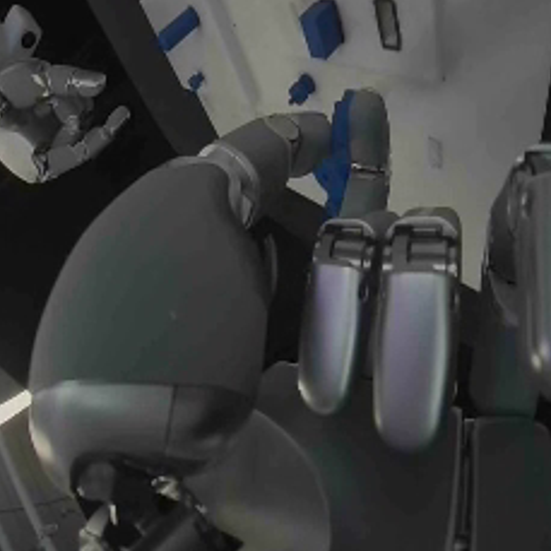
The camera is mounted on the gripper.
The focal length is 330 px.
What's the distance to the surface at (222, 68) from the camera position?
10.3 inches
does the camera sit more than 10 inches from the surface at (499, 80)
No
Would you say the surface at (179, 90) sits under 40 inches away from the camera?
Yes
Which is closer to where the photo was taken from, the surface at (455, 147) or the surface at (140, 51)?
The surface at (455, 147)
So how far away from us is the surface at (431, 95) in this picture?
5.8 inches
